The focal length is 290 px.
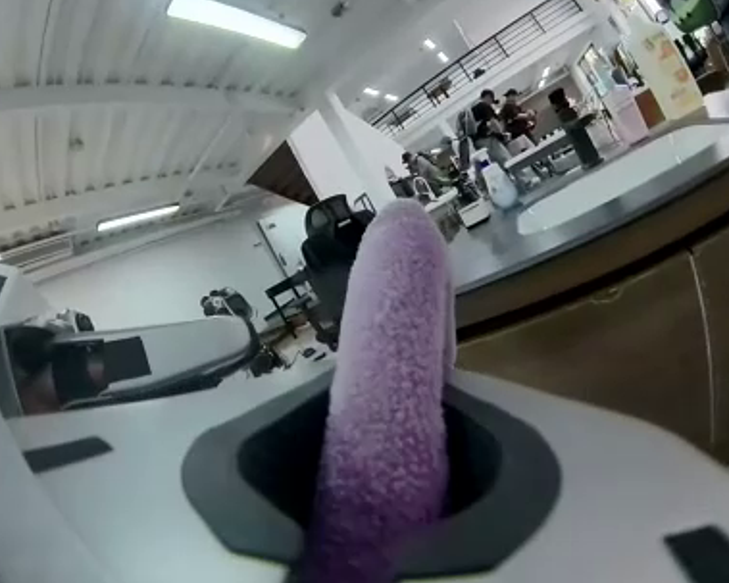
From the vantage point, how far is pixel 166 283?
14.399ft

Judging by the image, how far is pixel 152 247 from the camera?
428.1cm

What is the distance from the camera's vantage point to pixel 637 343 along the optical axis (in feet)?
1.098

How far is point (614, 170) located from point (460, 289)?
1.337 ft

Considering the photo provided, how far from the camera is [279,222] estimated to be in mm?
5092

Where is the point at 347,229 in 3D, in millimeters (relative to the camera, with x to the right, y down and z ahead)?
(-95, -327, 1536)

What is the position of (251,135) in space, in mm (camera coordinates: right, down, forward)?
(-1643, -2119, 3547)

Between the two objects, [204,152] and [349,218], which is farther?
[204,152]

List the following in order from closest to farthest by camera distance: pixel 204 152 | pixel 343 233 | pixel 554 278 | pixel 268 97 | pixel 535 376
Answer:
pixel 554 278
pixel 535 376
pixel 343 233
pixel 268 97
pixel 204 152

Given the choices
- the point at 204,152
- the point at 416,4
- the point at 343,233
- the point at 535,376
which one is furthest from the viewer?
the point at 204,152

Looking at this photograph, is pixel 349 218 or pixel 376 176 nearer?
pixel 349 218

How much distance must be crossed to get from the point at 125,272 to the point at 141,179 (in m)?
1.687

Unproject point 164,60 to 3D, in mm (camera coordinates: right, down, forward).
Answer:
(-1664, -1730, 1590)

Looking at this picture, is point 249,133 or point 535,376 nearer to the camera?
point 535,376

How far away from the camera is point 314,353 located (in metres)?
3.311

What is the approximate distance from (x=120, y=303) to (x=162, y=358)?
17.150 feet

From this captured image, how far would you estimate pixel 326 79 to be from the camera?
9.348 ft

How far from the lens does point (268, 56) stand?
2.186 metres

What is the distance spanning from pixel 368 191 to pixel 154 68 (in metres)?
2.539

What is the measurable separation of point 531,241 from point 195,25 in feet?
8.609

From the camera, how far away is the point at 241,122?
307.9cm

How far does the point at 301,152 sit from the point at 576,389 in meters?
4.116

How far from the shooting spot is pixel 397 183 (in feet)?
12.418
